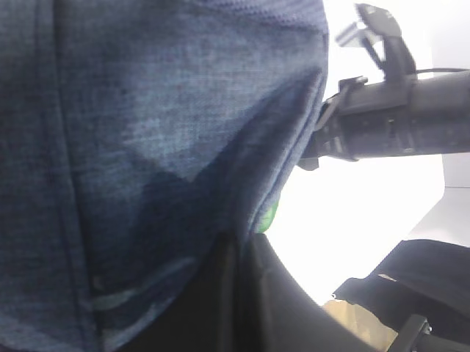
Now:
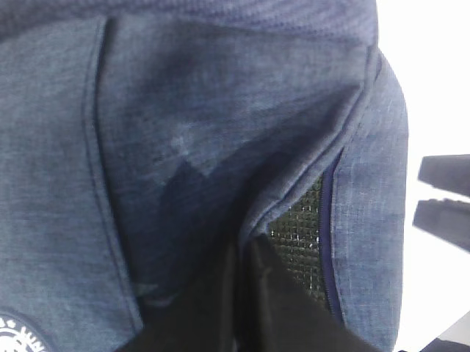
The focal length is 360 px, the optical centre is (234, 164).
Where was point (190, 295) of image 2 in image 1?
on the gripper
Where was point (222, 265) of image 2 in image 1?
on the gripper
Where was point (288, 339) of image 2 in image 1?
on the gripper
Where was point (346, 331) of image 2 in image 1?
on the gripper
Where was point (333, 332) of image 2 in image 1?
on the gripper
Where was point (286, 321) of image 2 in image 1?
on the gripper
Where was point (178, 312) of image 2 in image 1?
on the gripper
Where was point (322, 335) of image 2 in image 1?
on the gripper
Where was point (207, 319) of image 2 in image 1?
on the gripper
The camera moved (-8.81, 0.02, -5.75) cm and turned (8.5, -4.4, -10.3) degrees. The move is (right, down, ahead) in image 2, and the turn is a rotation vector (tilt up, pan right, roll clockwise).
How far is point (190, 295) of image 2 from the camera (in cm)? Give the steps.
Match in image 1: it moves with the camera, so can't triangulate
Estimated depth ≈ 8.0 cm
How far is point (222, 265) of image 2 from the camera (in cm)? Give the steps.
Match in image 1: it moves with the camera, so can't triangulate
Estimated depth ≈ 9.6 cm
